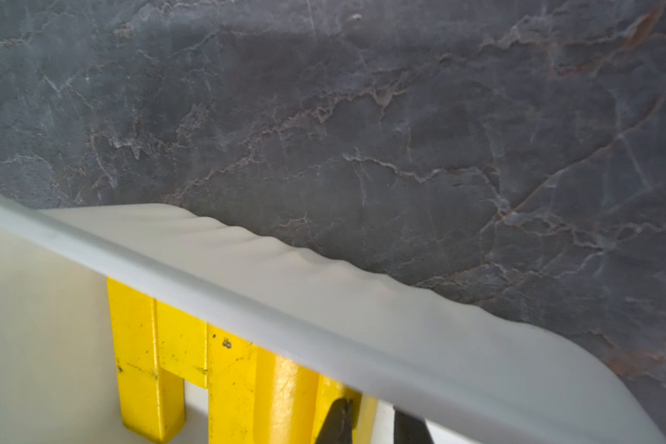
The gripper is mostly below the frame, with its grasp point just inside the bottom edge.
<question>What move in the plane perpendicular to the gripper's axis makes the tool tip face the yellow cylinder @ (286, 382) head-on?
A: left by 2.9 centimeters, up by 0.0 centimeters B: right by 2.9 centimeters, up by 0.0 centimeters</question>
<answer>A: left by 2.9 centimeters, up by 0.0 centimeters</answer>
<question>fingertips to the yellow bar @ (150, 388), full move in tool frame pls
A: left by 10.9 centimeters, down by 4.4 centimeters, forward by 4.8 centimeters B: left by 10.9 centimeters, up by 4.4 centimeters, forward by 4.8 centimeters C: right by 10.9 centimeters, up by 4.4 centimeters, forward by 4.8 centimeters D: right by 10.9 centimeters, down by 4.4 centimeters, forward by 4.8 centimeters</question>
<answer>A: left by 10.9 centimeters, down by 4.4 centimeters, forward by 4.8 centimeters</answer>
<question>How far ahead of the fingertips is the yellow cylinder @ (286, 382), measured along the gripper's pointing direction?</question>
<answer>1.4 centimeters</answer>
